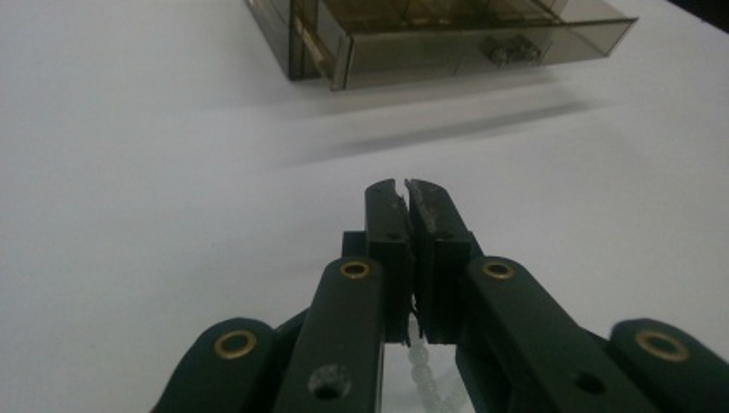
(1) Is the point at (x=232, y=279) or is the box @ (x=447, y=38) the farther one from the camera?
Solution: The box @ (x=447, y=38) is further.
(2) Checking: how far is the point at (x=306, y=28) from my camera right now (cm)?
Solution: 21.1 centimeters from the camera.
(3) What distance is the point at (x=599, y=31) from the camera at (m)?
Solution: 0.248 meters, roughly.
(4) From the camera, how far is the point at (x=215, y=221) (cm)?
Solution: Depth: 17.4 centimeters.
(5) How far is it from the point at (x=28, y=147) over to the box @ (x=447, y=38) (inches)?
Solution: 8.7 inches
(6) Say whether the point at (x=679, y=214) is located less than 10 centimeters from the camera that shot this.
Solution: No
